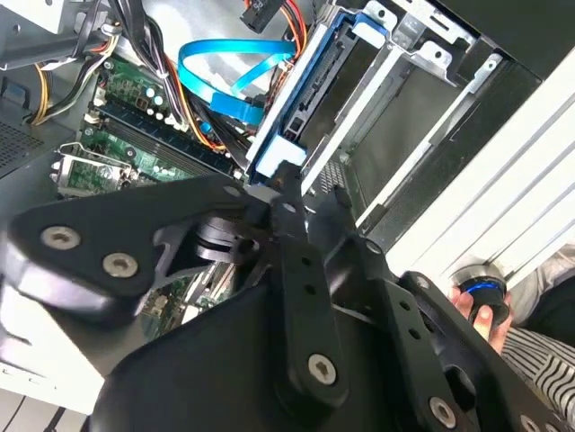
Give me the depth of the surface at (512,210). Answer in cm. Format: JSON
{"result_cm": 40.5}
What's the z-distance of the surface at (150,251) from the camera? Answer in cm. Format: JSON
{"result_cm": 7.5}
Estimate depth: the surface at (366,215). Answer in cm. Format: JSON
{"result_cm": 21.8}
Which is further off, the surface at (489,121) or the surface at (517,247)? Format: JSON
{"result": "surface at (517,247)"}
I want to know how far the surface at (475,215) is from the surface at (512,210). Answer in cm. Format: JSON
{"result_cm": 4.1}
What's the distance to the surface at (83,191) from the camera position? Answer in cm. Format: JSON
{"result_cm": 37.1}
